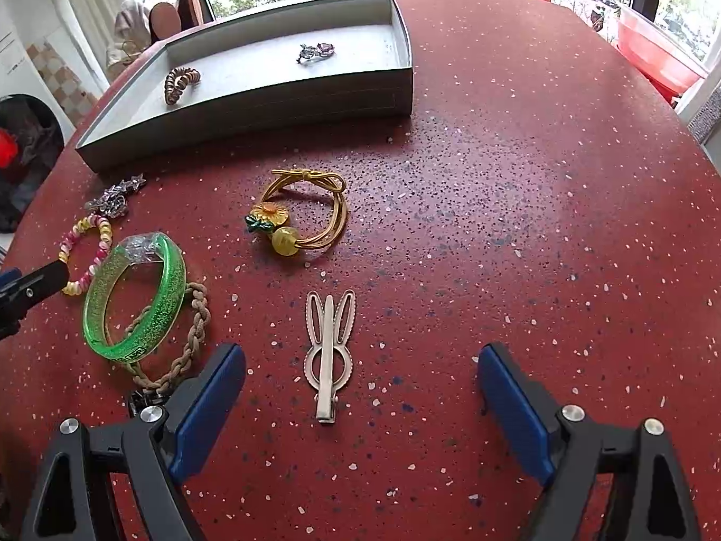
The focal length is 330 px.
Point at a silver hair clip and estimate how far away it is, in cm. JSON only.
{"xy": [335, 331], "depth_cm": 13.1}
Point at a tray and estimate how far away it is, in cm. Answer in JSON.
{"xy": [364, 71], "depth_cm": 16.5}
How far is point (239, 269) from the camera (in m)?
0.152
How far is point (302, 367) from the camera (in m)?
0.126
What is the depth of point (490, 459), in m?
0.098
